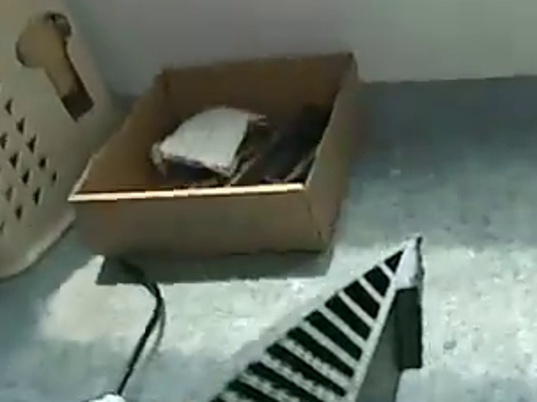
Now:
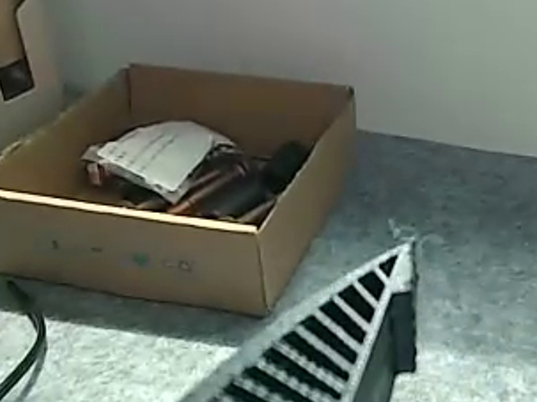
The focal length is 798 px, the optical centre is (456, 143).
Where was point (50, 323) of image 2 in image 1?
[162, 286]
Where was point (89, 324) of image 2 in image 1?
[191, 282]
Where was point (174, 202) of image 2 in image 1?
[230, 176]
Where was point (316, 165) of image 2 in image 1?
[337, 122]
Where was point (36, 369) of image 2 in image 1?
[162, 321]
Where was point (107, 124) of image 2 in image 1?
[158, 123]
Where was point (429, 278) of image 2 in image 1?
[444, 196]
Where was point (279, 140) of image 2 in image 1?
[299, 105]
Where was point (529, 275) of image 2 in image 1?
[523, 178]
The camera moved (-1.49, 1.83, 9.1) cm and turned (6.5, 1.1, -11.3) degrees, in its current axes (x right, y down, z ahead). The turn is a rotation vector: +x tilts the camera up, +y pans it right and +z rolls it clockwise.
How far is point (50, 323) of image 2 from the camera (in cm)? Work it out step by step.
Match in image 1: (162, 286)
Lens distortion: small
Without the rotation = (162, 286) rotated by (-6.5, -1.1, 11.3) degrees = (105, 318)
Shift in x = 105 - 50 = 55 px
Pixels from centre = 105 - 456 = -351 px
Depth = (focal length * move right - pixels from centre * move ahead) / shift = (798 * (-1.49) - (-351) * 9.1) / 55 = (-1189.02 - (-3194.1)) / 55 = 2005.08 / 55 = 36.5 cm
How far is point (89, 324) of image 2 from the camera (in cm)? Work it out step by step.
Match in image 1: (191, 282)
Lens distortion: small
Without the rotation = (191, 282) rotated by (-6.5, -1.1, 11.3) degrees = (136, 320)
Shift in x = 136 - 89 = 47 px
Pixels from centre = 136 - 456 = -320 px
Depth = (focal length * move right - pixels from centre * move ahead) / shift = (798 * (-1.49) - (-320) * 9.1) / 47 = (-1189.02 - (-2912)) / 47 = 1722.98 / 47 = 36.7 cm
